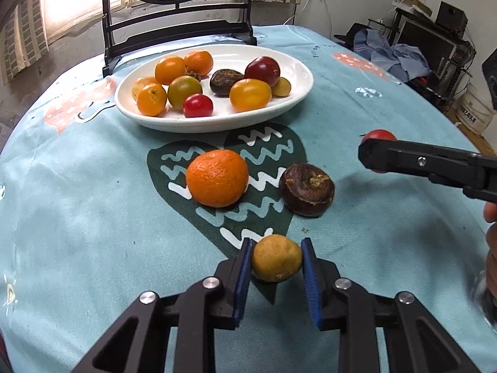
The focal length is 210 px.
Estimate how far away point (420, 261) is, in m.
0.14
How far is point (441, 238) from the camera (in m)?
0.15
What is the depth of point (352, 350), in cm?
4.4
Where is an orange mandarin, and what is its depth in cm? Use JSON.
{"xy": [217, 178], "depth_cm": 13.2}
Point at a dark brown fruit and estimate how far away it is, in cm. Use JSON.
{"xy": [306, 189], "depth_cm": 14.9}
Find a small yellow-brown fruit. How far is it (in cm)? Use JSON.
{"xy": [276, 263], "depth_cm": 10.3}
